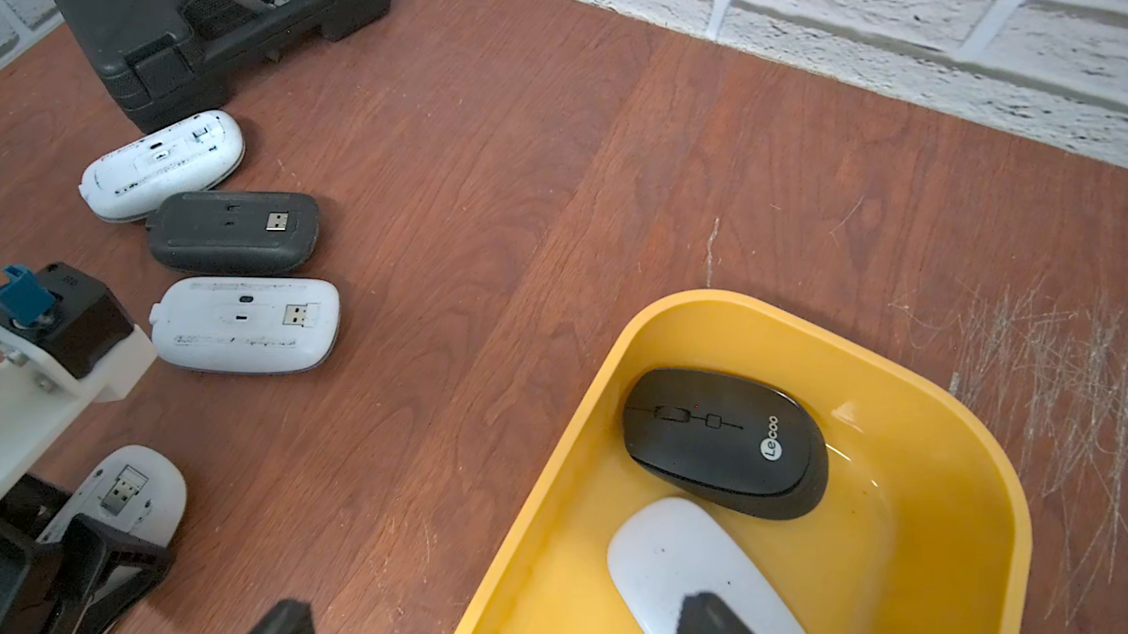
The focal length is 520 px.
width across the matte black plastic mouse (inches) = 2.3
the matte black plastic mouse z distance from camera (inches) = 9.8
